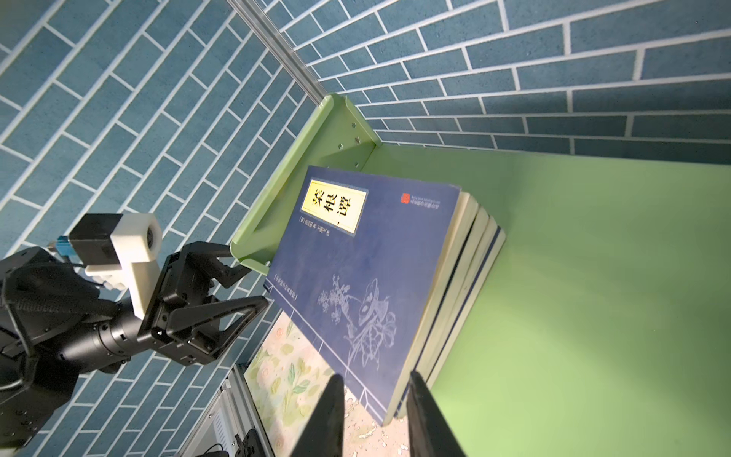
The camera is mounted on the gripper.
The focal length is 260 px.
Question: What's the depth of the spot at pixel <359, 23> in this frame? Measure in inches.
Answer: 17.2 inches

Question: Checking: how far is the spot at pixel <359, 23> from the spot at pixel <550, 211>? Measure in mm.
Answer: 437 millimeters

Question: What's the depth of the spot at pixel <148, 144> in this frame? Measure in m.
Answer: 0.519 meters

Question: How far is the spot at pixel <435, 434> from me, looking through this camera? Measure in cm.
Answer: 6.1 centimeters

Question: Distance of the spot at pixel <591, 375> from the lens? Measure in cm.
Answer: 13.2 centimeters

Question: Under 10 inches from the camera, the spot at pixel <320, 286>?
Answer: Yes

